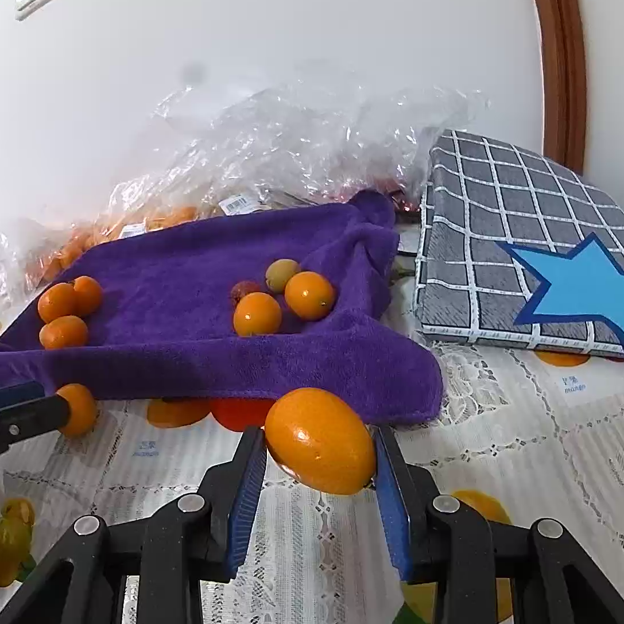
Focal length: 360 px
Taking its longest dimension, the oval orange fruit at (319, 441) measures about 4 cm.
The estimated width of the oval orange fruit at (319, 441) is 3 cm.
Of the oval orange fruit at (319, 441) and the purple towel at (160, 332), the one sitting further away is the purple towel.
